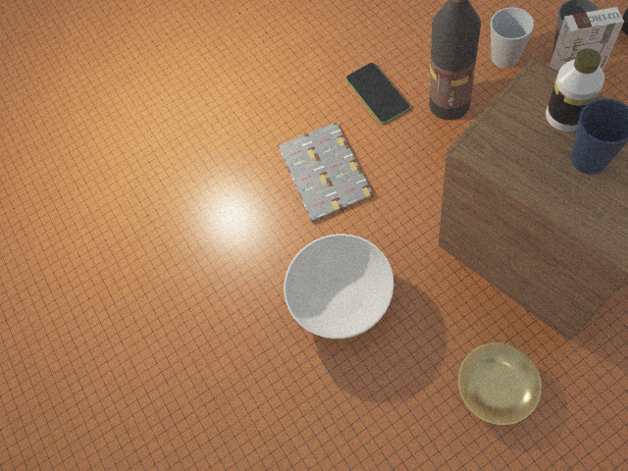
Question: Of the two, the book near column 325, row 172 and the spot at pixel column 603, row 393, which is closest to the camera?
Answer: the spot at pixel column 603, row 393

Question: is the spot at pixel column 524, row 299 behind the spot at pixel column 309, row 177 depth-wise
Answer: nope

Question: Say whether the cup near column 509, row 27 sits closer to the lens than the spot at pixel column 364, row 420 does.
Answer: nope

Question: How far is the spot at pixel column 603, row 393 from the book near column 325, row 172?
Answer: Approximately 0.66 metres.

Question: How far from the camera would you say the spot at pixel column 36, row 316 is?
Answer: Its depth is about 1.19 metres.

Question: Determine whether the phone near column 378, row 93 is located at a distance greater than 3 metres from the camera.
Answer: nope

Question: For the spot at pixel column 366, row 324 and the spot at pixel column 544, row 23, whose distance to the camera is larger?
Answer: The more distant is the spot at pixel column 544, row 23.

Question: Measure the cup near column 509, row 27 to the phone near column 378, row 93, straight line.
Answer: Estimated: 0.32 metres.

